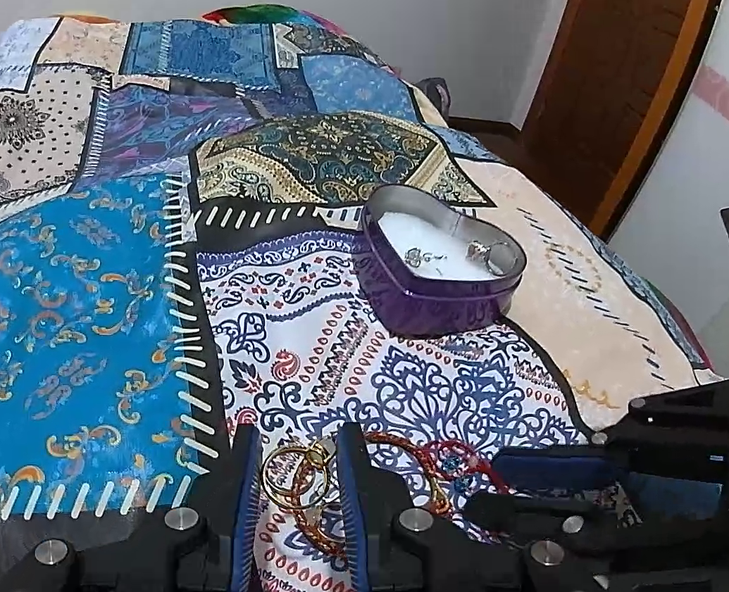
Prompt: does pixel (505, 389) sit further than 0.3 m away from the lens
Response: no

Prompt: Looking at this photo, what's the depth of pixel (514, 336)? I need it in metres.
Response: 0.230 m

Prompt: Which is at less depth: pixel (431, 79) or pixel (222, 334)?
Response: pixel (222, 334)

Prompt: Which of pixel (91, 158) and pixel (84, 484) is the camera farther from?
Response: pixel (91, 158)

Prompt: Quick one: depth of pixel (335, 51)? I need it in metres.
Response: 0.709 m

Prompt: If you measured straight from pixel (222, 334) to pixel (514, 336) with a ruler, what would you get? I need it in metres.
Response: 0.155 m

